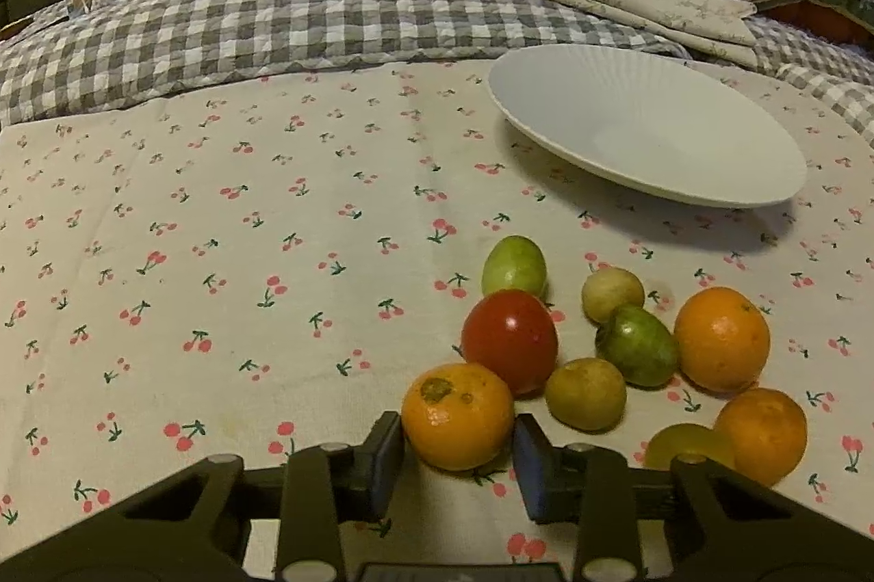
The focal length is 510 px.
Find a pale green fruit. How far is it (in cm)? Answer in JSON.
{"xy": [513, 266], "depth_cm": 20.8}
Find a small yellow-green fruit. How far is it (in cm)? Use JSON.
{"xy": [585, 394], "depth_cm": 17.0}
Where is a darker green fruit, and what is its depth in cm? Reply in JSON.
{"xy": [637, 343], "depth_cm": 18.2}
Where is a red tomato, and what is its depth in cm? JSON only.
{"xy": [511, 340], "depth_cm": 17.3}
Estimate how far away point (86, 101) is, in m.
0.335
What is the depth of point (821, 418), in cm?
18.0
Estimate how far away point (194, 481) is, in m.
0.085
